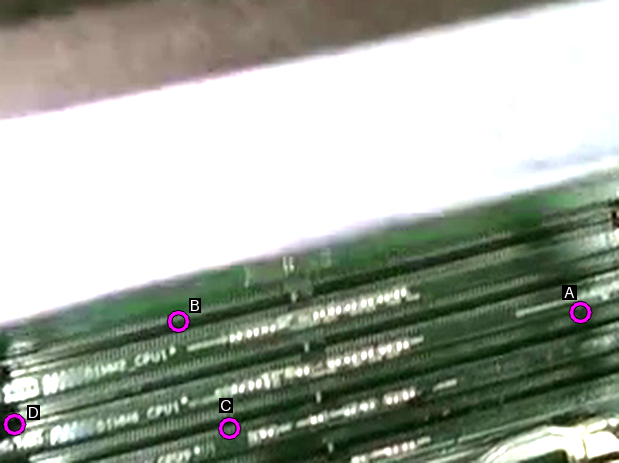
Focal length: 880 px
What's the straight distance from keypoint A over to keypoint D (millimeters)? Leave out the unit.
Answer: 113
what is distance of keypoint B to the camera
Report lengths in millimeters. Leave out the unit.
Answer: 178
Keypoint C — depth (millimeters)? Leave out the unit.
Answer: 177
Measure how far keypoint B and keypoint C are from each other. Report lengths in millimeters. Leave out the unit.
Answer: 23
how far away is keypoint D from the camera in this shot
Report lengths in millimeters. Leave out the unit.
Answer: 177
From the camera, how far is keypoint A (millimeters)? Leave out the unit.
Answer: 175
